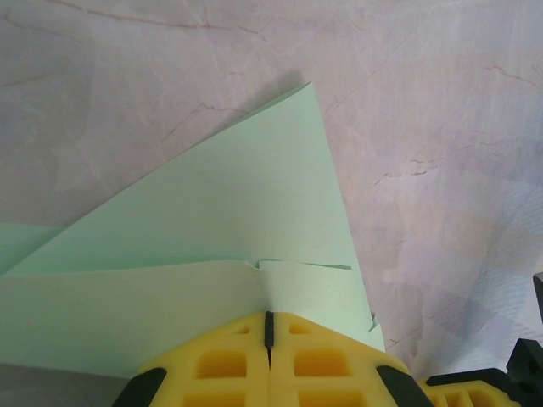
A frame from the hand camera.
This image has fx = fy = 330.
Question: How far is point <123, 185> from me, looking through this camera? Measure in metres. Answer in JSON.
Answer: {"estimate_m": 0.061}

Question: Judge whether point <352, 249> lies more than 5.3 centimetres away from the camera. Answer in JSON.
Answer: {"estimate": true}

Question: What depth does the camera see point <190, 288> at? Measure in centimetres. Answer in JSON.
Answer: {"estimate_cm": 7.5}

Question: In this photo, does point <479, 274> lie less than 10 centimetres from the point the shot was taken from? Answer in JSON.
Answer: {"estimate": false}

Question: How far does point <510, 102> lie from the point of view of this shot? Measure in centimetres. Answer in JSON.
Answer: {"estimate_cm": 15.9}

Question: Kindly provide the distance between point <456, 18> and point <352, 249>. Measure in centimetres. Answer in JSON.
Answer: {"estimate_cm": 8.6}

